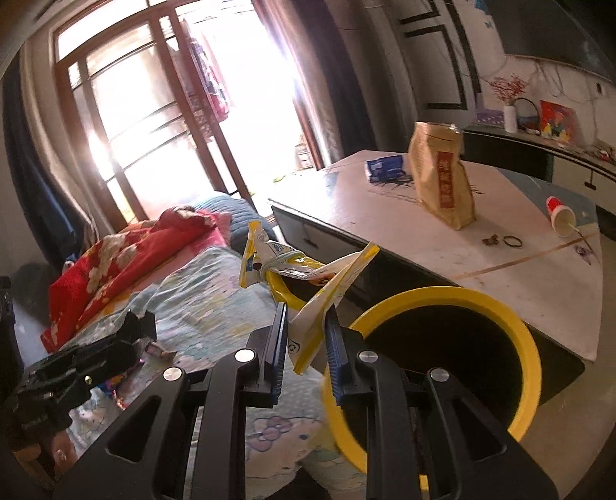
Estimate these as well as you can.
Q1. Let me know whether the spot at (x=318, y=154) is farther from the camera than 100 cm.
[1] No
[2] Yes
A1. 2

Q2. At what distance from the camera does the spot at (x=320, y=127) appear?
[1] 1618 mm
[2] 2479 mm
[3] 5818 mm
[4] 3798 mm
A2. 1

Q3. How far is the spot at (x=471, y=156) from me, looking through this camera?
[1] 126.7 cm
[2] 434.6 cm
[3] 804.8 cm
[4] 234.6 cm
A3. 1

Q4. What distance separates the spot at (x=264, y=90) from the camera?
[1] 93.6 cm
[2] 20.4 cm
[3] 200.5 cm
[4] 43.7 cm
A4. 3

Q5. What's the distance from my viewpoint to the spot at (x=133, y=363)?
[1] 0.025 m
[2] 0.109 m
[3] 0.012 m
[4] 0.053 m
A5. 2

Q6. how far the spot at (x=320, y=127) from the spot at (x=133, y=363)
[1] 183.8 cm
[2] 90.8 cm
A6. 1

